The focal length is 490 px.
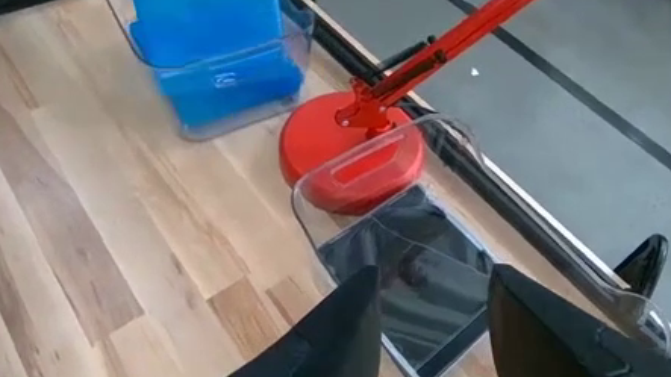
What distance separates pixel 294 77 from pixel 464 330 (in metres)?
0.321

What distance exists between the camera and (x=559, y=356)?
0.064 meters

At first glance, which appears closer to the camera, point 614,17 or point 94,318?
point 94,318

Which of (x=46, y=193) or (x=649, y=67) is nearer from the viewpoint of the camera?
(x=46, y=193)

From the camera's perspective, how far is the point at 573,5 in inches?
88.71

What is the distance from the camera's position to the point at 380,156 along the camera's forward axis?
472 mm

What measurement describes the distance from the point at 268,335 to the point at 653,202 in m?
1.620

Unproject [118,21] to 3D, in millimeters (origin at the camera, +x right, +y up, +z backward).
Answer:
(-254, 197, -612)

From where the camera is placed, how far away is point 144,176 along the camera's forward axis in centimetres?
50.2

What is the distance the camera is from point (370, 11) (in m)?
2.176

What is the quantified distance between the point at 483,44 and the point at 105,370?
1996 millimetres

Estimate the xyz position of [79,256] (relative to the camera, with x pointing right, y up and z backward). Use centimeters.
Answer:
(-22.1, -6.0, -44.8)

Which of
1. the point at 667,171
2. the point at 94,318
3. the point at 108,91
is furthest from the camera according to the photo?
the point at 667,171

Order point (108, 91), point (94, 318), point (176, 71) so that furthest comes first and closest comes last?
point (108, 91) > point (176, 71) > point (94, 318)

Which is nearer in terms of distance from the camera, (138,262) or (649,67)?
(138,262)

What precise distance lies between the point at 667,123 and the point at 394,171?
182.6cm

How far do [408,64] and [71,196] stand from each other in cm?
33.6

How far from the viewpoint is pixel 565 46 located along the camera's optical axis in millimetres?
2059

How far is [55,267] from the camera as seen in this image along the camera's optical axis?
0.442 metres

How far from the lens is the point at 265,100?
21.37 inches

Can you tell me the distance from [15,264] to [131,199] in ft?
0.342

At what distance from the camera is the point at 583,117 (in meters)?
1.795

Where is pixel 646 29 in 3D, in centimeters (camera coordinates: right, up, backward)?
(145.8, 75.0, -215.9)
